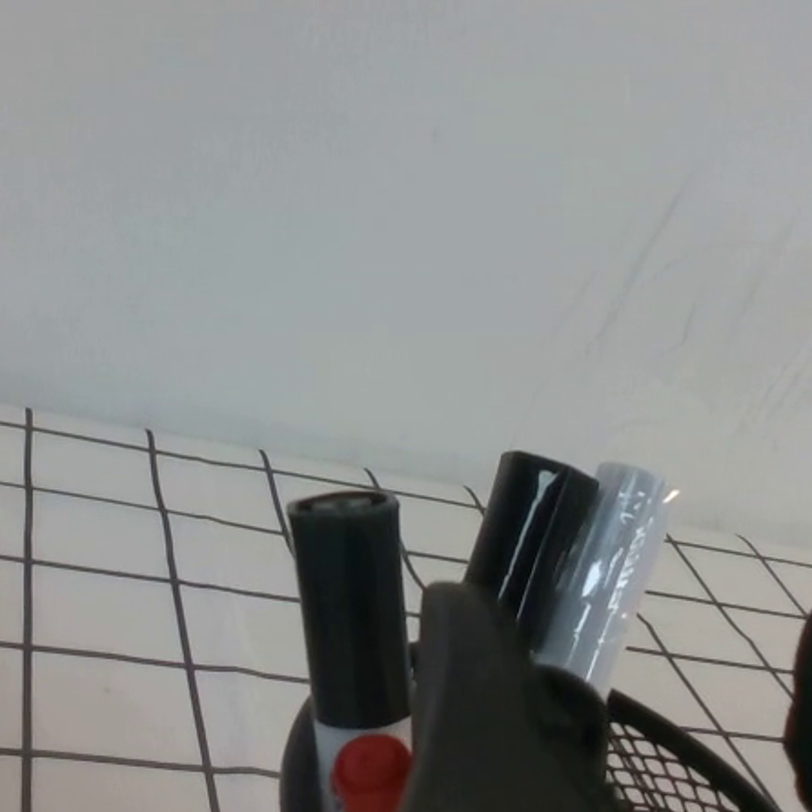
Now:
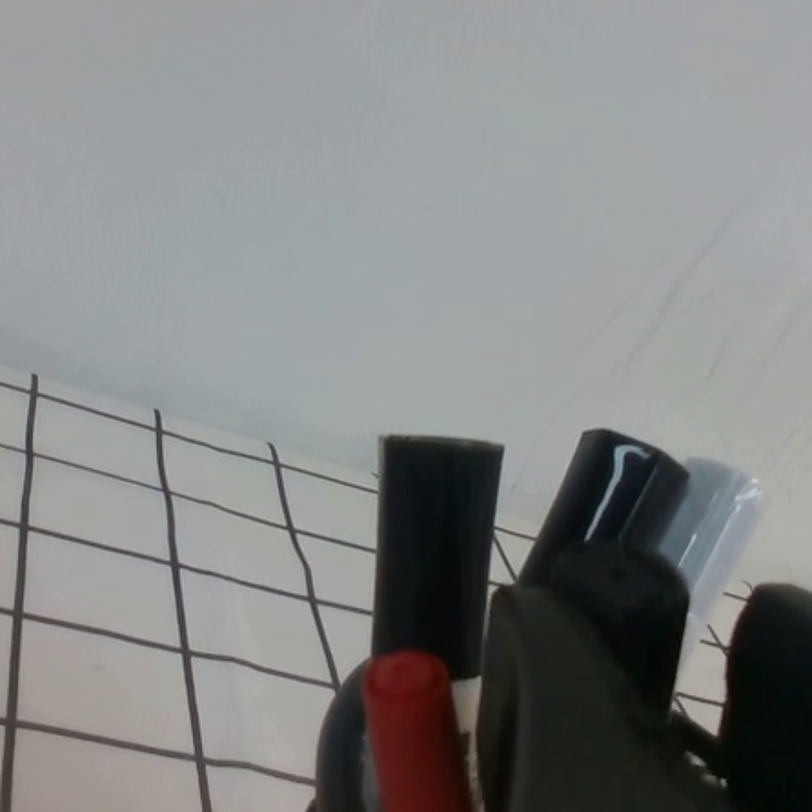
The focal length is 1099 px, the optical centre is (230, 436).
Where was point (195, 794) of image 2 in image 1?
[205, 803]
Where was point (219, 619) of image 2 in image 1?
[220, 631]
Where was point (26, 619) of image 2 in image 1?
[35, 651]
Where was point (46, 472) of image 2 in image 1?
[46, 505]
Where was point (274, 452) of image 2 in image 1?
[265, 458]
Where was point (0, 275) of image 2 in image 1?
out of view
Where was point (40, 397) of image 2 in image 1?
[36, 431]
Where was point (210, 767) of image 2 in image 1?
[217, 775]
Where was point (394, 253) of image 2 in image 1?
[360, 259]
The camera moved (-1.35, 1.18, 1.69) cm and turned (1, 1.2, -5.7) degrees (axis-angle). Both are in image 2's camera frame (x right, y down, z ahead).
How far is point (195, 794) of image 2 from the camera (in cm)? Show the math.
Same point in image 1: (205, 803)
Lens distortion: small
Corrected for the turn = (205, 803) rotated by (-1, -1.2, 5.7) degrees = (144, 819)
Disparity in x = 144 − 195 = -51 px
Pixels from centre = 144 − 230 = -86 px
Depth = (focal length × move right − pixels from centre × move ahead) ÷ disparity = (1099 × (-1.35) − (-86) × 1.69) ÷ (-51) = (-1483.65 − (-145.34)) ÷ (-51) = -1338.31 ÷ (-51) = 26.2 cm
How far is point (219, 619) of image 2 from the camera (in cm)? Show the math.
Same point in image 1: (220, 631)
Lens distortion: small
Corrected for the turn = (220, 631) rotated by (-1, -1.2, 5.7) degrees = (177, 648)
Disparity in x = 177 − 219 = -42 px
Pixels from centre = 177 − 230 = -53 px
Depth = (focal length × move right − pixels from centre × move ahead) ÷ disparity = (1099 × (-1.35) − (-53) × 1.69) ÷ (-42) = (-1483.65 − (-89.57)) ÷ (-42) = -1394.08 ÷ (-42) = 33.2 cm
